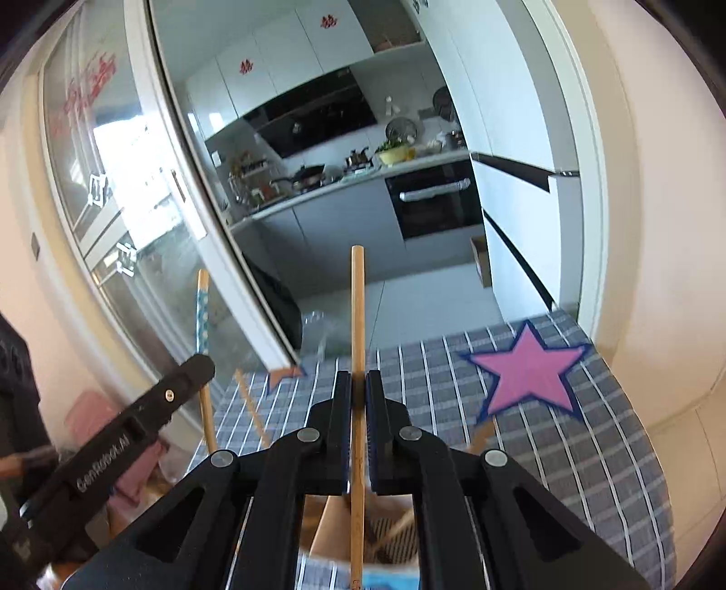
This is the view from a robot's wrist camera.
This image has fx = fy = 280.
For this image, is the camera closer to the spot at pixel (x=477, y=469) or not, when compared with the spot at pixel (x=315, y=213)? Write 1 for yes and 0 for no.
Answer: 1
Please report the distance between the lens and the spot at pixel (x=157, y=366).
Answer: 0.85 meters
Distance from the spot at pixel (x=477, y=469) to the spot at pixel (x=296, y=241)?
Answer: 2.06 meters
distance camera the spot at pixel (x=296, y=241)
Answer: 1.99 meters
